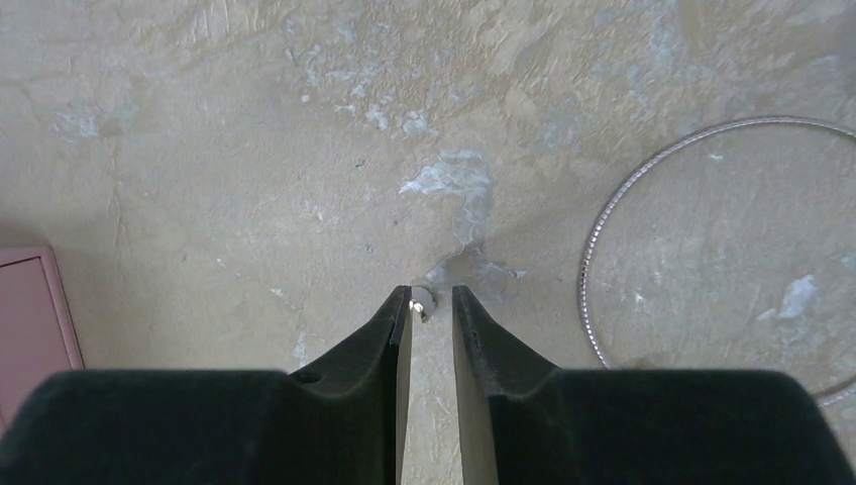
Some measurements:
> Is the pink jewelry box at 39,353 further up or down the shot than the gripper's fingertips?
Down.
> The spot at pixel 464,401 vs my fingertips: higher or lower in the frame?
Lower.
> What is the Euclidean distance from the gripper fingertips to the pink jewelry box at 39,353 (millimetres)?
180 mm.
